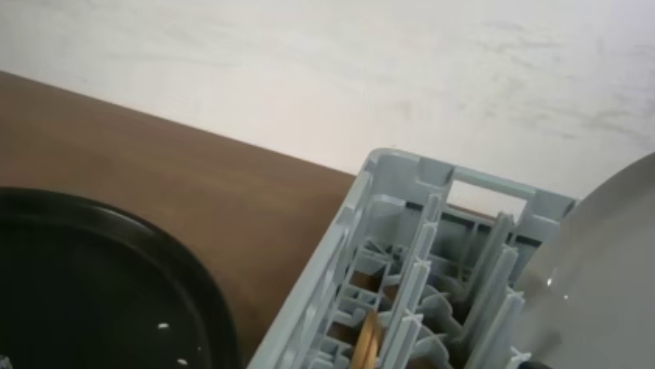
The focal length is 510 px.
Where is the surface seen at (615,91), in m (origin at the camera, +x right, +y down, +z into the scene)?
(0.285, -0.093, 0.551)

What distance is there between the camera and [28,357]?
28.4cm

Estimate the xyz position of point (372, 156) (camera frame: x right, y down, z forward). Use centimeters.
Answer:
(3.6, -2.3, 43.6)

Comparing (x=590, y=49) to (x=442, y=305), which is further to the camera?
(x=590, y=49)

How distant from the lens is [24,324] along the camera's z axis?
306mm

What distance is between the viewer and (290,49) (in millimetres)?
616

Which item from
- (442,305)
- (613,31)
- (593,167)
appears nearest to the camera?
(442,305)

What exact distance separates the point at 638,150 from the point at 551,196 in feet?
0.627

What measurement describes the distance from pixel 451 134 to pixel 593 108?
0.139 m

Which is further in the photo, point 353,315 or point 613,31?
point 613,31

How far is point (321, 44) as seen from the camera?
60.5 cm

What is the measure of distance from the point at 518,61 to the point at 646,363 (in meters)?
0.378

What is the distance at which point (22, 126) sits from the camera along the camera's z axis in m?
0.576

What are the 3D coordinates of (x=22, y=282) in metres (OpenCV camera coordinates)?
(-0.222, 0.072, 0.339)

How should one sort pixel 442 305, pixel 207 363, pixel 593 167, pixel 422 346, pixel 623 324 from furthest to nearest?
pixel 593 167 > pixel 442 305 > pixel 422 346 > pixel 207 363 > pixel 623 324

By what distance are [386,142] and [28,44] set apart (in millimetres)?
547

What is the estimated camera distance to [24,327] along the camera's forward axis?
30.4 cm

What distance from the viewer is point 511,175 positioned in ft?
1.988

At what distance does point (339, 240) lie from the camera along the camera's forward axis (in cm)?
29.9

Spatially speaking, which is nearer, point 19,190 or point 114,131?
point 19,190

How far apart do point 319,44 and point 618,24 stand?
297mm

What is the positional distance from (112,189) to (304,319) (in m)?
0.325

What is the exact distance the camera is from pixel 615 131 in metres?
0.565
